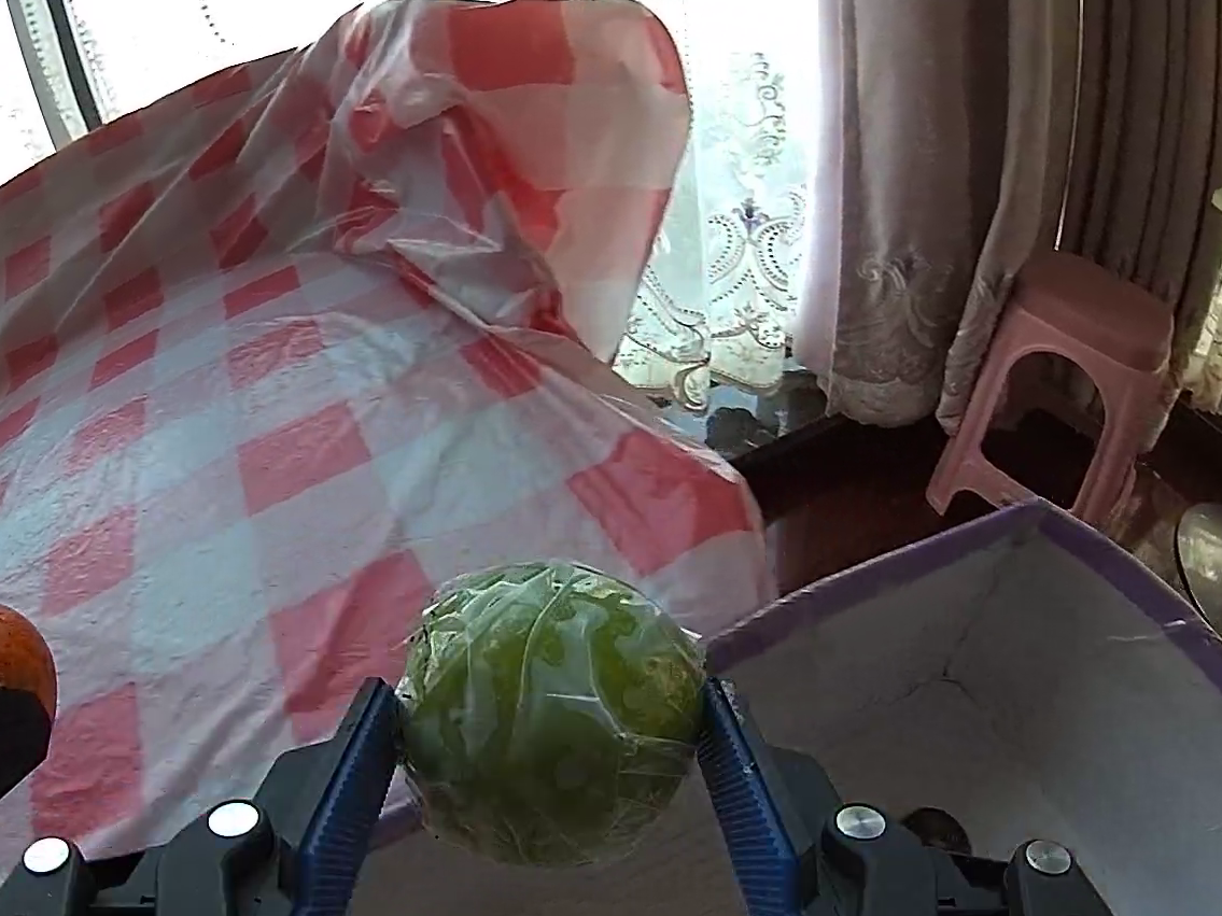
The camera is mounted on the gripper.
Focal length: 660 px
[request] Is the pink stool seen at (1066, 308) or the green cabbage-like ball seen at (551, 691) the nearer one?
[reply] the green cabbage-like ball
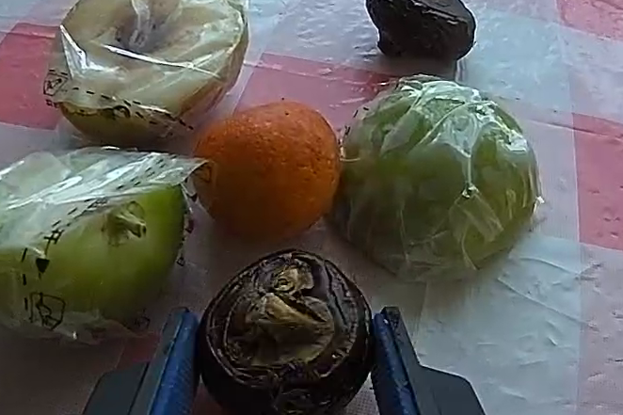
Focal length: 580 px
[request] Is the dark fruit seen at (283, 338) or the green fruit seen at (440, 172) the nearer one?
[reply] the dark fruit
